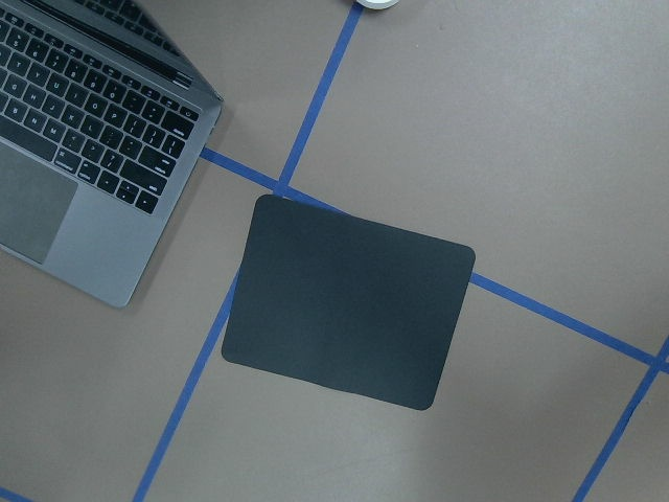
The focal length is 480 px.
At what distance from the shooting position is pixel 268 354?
0.461 meters

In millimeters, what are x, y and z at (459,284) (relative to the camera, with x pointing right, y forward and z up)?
(116, 450, -33)

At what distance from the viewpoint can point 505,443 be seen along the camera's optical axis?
18.54 inches

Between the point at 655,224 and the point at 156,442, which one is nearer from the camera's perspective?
the point at 655,224

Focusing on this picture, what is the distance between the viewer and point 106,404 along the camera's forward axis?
470 mm

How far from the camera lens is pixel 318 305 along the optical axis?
454 mm

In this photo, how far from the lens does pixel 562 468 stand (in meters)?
0.474

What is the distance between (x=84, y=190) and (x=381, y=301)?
0.289 m

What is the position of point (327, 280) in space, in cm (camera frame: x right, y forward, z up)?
(-0.7, 45.1, -3.0)

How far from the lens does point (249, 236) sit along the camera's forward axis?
1.465 ft

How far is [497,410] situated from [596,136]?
27.1 cm

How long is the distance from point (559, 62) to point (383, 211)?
202 mm

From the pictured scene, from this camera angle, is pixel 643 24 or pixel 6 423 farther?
pixel 6 423

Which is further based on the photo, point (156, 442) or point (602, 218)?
point (156, 442)

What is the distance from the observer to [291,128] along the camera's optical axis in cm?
43.3

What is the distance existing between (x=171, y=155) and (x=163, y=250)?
0.088 meters

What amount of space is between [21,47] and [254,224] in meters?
0.254

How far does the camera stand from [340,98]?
0.429 metres

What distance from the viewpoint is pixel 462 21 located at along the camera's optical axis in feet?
1.375

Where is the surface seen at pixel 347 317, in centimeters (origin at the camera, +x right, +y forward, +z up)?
(1.2, 45.6, -6.4)

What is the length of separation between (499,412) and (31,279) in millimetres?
464
